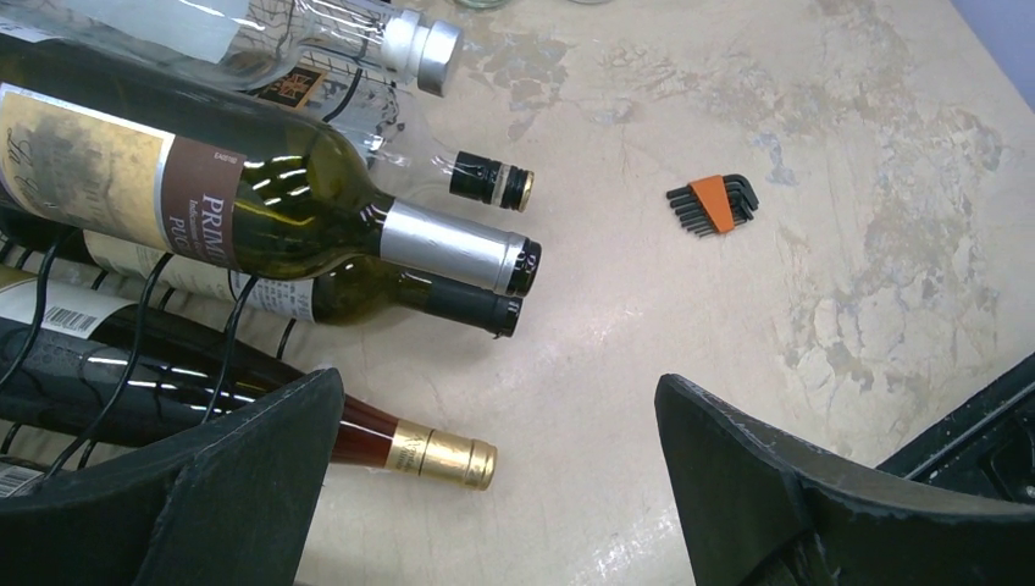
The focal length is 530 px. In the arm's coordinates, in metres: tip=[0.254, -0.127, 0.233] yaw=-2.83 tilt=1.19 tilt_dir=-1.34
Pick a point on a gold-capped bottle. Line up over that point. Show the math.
Gold-capped bottle: at (441, 454)
Where the gripper would land: (453, 434)
Error right in the image ~ -0.007 m
Error up in the image ~ -0.012 m
Image right, in the arm's axes = (cos(yaw), sin(yaw)) = (cos(-2.83), sin(-2.83)) = (-0.952, -0.307)
Image up, in the arm's axes = (-sin(yaw), cos(yaw)) = (0.307, -0.952)
Move = error right * image right + error up * image up = -0.007 * (-0.952, -0.307) + (-0.012) * (0.307, -0.952) = (0.003, 0.014) m
New position = tip + move = (0.254, -0.127) + (0.003, 0.014) = (0.257, -0.113) m
Length of the move = sqrt(0.003**2 + 0.014**2) = 0.014 m
Lined up already (within 0.02 m)? 0.014 < 0.02, so yes
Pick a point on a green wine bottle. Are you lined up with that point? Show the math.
Green wine bottle: at (305, 213)
Where the gripper would land: (453, 434)
Error right in the image ~ -0.071 m
Error up in the image ~ 0.074 m
Image right, in the arm's axes = (cos(yaw), sin(yaw)) = (cos(-2.83), sin(-2.83)) = (-0.952, -0.307)
Image up, in the arm's axes = (-sin(yaw), cos(yaw)) = (0.307, -0.952)
Move = error right * image right + error up * image up = -0.071 * (-0.952, -0.307) + 0.074 * (0.307, -0.952) = (0.090, -0.049) m
New position = tip + move = (0.254, -0.127) + (0.090, -0.049) = (0.344, -0.176) m
Length of the move = sqrt(0.090**2 + (-0.049)**2) = 0.102 m
Lined up (within 0.02 m)? 0.102 >= 0.02, so no
